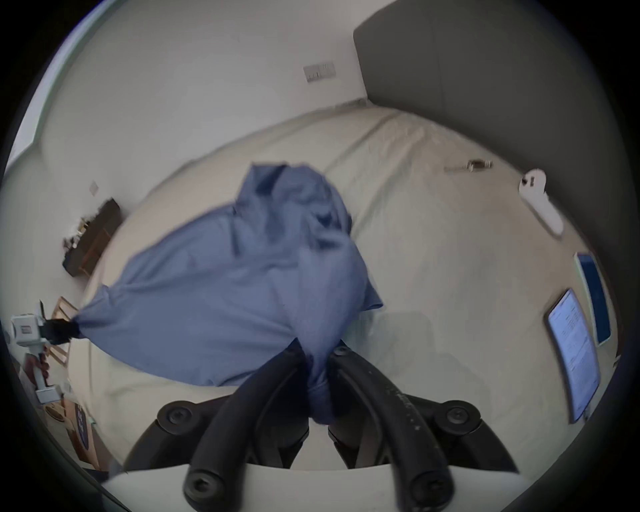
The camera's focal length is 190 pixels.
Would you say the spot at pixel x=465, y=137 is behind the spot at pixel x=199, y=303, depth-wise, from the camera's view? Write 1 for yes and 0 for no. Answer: 1
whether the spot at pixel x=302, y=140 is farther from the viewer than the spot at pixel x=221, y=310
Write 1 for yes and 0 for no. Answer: 1
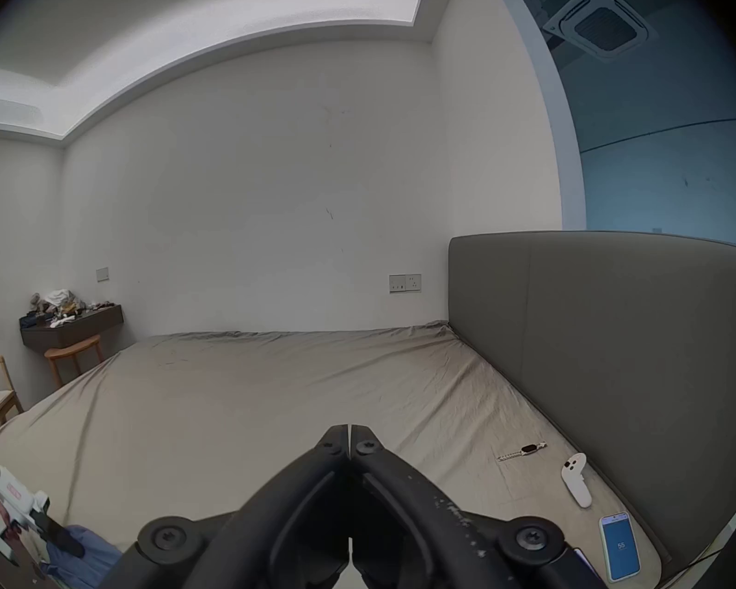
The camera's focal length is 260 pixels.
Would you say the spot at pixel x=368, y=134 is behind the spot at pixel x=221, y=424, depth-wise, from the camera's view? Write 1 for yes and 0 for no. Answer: 1
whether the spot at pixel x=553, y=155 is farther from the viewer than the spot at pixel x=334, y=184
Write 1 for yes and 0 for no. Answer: 0
